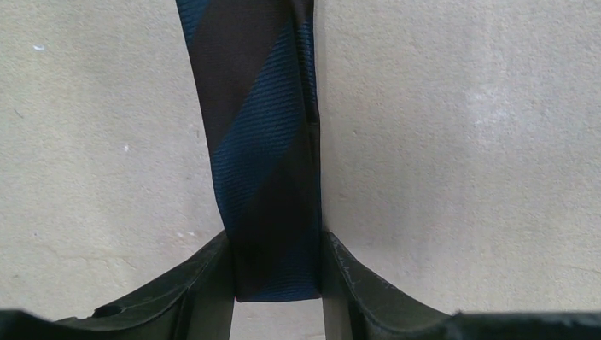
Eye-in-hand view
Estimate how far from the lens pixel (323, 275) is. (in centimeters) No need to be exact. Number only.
13

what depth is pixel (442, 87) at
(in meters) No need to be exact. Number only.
0.13

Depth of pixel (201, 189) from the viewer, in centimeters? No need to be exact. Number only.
15

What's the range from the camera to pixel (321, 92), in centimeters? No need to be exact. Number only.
13

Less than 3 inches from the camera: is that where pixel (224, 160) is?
No.

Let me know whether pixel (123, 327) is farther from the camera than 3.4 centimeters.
Yes.

